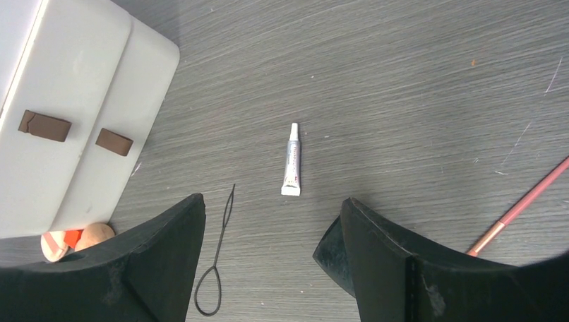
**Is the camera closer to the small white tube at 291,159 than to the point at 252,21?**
Yes.

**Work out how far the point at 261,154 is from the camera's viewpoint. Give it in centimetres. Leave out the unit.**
32.2

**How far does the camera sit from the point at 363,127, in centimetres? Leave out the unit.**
28.4

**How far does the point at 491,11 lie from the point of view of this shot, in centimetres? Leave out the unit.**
25.4

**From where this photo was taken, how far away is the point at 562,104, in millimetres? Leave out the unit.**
228

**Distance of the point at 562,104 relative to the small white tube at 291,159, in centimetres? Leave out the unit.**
21.5

